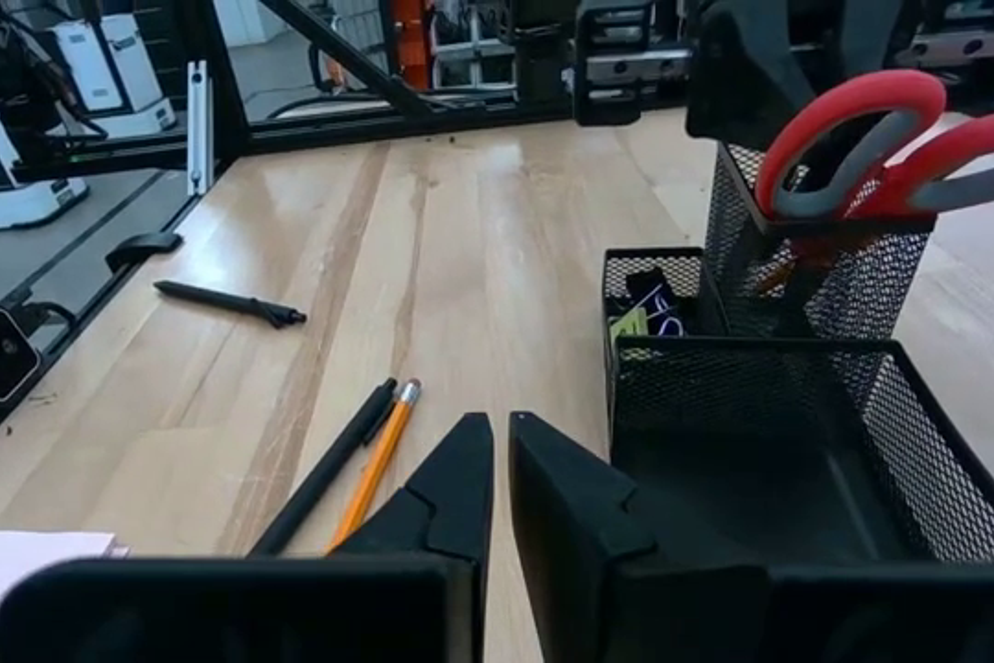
Relative to the gripper's current aim, how far over and up or down is the orange pencil? (in metres)
0.038 m left; 0.094 m down

Which way, and how far, should the hand shift sideways to be centered on the black pen at (358, 433)? (in metres)
0.049 m left

Sideways distance, fingertips to the organizer at (853, 306)? (in metres)
0.146 m right

Looking down the gripper's axis, how far ahead of the tips is the black pen at (358, 433)? (in metres)
0.154 m

How far must the jaws travel forward to reach the level of the orange pencil? (in metres)
0.130 m

How far ahead along the tool axis is the organizer at (853, 306) from the TCP? (in metres)
0.115 m

